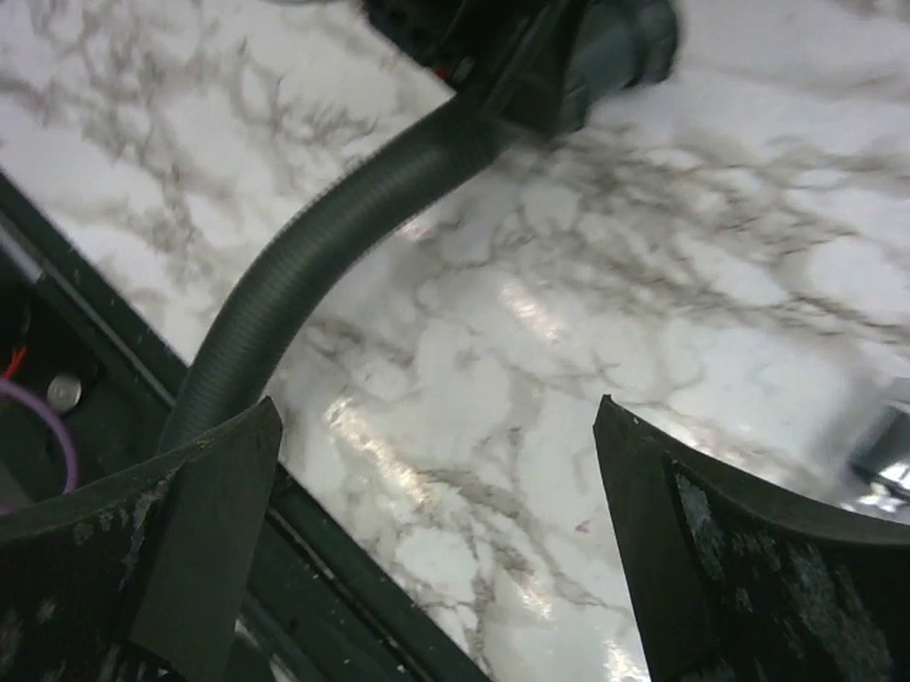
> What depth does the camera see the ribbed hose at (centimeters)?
32.0 centimeters.
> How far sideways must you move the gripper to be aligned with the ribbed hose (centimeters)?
Right: 0.3 centimeters.
